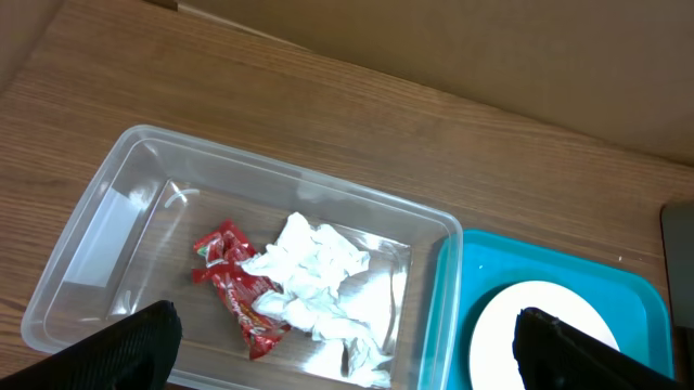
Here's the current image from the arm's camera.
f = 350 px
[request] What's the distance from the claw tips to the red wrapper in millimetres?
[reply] 266 mm.
